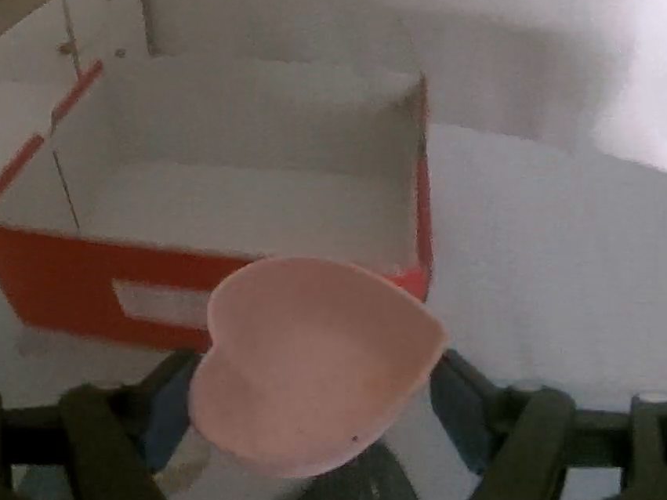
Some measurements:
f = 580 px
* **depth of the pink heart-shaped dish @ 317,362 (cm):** 14
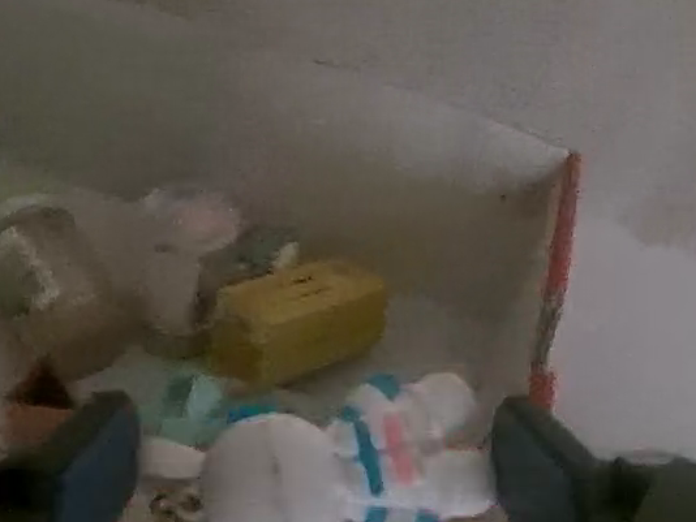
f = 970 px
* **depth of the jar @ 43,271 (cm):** 35
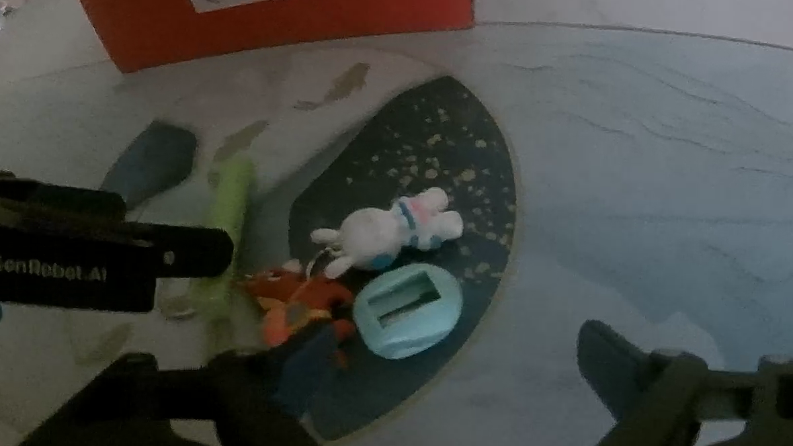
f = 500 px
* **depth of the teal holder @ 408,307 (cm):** 16
